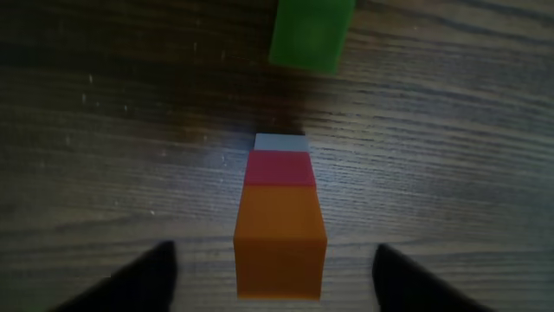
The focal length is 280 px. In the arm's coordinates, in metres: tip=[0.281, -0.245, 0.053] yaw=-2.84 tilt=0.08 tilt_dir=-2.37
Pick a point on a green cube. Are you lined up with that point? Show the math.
Green cube: pixel (312, 35)
Spot straight below the gripper: (271, 260)
Gap right in the picture ~ 0.017 m
Gap up in the picture ~ 0.070 m
Picture right, in the arm's axes = (cos(yaw), sin(yaw)) = (cos(-2.84), sin(-2.84)) = (-0.955, -0.297)
Picture up, in the arm's axes = (-sin(yaw), cos(yaw)) = (0.297, -0.955)
Move = gap right * picture right + gap up * picture up = 0.017 * (-0.955, -0.297) + 0.070 * (0.297, -0.955) = (0.005, -0.072) m
Goal = tip + move = (0.281, -0.245) + (0.005, -0.072) = (0.286, -0.317) m
Distance to move = sqrt(0.005**2 + (-0.072)**2) = 0.072 m
Lined up (within 0.02 m)? 0.072 >= 0.02, so no
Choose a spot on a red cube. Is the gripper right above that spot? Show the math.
Red cube: pixel (279, 169)
Spot straight below the gripper: (271, 260)
Gap right in the picture ~ 0.004 m
Gap up in the picture ~ 0.023 m
Picture right, in the arm's axes = (cos(yaw), sin(yaw)) = (cos(-2.84), sin(-2.84)) = (-0.955, -0.297)
Picture up, in the arm's axes = (-sin(yaw), cos(yaw)) = (0.297, -0.955)
Move = gap right * picture right + gap up * picture up = 0.004 * (-0.955, -0.297) + 0.023 * (0.297, -0.955) = (0.003, -0.023) m
Goal = tip + move = (0.281, -0.245) + (0.003, -0.023) = (0.284, -0.268) m
Distance to move = sqrt(0.003**2 + (-0.023)**2) = 0.023 m
Lined up (within 0.02 m)? 0.023 >= 0.02, so no
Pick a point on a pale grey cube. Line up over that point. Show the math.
Pale grey cube: pixel (281, 142)
Spot straight below the gripper: (271, 260)
Gap right in the picture ~ 0.006 m
Gap up in the picture ~ 0.022 m
Picture right, in the arm's axes = (cos(yaw), sin(yaw)) = (cos(-2.84), sin(-2.84)) = (-0.955, -0.297)
Picture up, in the arm's axes = (-sin(yaw), cos(yaw)) = (0.297, -0.955)
Move = gap right * picture right + gap up * picture up = 0.006 * (-0.955, -0.297) + 0.022 * (0.297, -0.955) = (0.001, -0.023) m
Goal = tip + move = (0.281, -0.245) + (0.001, -0.023) = (0.282, -0.268) m
Distance to move = sqrt(0.001**2 + (-0.023)**2) = 0.023 m
Already lined up (within 0.02 m)? 0.023 >= 0.02, so no
